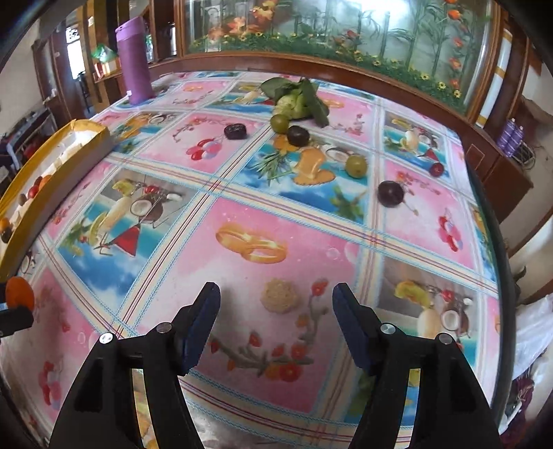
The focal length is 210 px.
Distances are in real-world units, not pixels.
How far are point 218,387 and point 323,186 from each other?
7.21 inches

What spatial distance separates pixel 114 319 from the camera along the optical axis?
10.9cm

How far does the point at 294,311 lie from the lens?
0.415 feet

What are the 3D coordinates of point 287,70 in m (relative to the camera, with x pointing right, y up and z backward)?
(0.065, 0.860, -0.901)

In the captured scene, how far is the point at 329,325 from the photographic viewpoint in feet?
0.400

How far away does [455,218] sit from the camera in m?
0.186

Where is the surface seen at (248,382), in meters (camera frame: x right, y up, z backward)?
(-0.015, -0.088, -0.099)

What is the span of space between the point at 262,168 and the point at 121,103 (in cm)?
46.9

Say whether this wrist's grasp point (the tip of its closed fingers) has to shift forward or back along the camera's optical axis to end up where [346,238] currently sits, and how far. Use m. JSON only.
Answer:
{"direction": "forward", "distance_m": 0.031}

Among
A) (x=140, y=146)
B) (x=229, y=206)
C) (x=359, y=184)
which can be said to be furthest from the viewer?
(x=140, y=146)

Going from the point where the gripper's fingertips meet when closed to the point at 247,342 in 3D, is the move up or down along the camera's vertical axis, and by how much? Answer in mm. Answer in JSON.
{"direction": "down", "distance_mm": 30}

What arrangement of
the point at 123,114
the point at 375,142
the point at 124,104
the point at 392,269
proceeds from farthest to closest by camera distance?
1. the point at 124,104
2. the point at 123,114
3. the point at 375,142
4. the point at 392,269

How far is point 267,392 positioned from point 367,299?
0.090 metres

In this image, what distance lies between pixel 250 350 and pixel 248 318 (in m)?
0.020

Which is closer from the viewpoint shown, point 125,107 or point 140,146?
point 140,146

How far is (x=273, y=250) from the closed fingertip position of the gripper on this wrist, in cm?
3.2

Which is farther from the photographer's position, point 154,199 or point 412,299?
point 154,199

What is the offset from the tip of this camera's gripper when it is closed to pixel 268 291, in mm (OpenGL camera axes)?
(-5, -3, -5)

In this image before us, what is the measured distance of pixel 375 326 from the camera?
0.237 feet

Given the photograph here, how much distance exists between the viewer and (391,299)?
0.132 meters

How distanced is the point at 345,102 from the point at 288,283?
1.085 feet

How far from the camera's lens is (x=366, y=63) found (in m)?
0.749

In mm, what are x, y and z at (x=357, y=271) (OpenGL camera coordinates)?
(60, -30, -145)

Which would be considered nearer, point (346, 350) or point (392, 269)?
point (346, 350)

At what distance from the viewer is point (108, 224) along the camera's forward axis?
155mm

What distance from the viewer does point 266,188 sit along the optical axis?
0.187m

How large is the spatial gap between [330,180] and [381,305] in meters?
0.125
